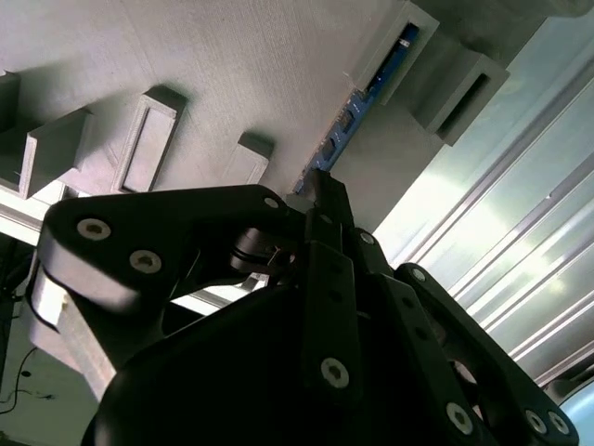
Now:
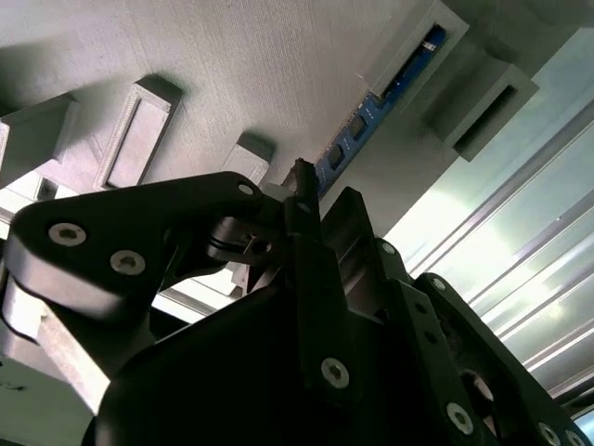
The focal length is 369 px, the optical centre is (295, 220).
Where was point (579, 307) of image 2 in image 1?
[576, 281]
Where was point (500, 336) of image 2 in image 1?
[502, 314]
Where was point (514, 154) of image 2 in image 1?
[499, 137]
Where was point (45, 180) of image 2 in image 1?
[66, 188]
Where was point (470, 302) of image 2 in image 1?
[471, 280]
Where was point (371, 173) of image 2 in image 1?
[365, 163]
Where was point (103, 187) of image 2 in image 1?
[120, 190]
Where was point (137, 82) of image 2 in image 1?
[145, 93]
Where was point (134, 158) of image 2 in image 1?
[146, 162]
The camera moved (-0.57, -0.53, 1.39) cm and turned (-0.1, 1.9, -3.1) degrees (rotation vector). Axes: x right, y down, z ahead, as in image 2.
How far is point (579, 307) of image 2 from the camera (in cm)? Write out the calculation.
Same point in image 1: (576, 281)
Lens distortion: small
With the camera's turn undone = (576, 281) rotated by (0.1, -1.9, 3.1) degrees = (553, 293)
Shift in x = 553 − 579 = -26 px
Pixels from centre = 553 − 295 = 258 px
Depth = (focal length × move right − pixels from centre × move ahead) / shift = (369 × (-0.57) − 258 × 1.39) / (-26) = (-210.33 − 358.62) / (-26) = -568.95 / (-26) = 21.9 cm
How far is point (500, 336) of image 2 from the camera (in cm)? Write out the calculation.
Same point in image 1: (502, 314)
Lens distortion: small
With the camera's turn undone = (502, 314) rotated by (0.1, -1.9, 3.1) degrees = (481, 322)
Shift in x = 481 − 500 = -19 px
Pixels from centre = 481 − 295 = 186 px
Depth = (focal length × move right − pixels from centre × move ahead) / shift = (369 × (-0.57) − 186 × 1.39) / (-19) = (-210.33 − 258.54) / (-19) = -468.87 / (-19) = 24.7 cm
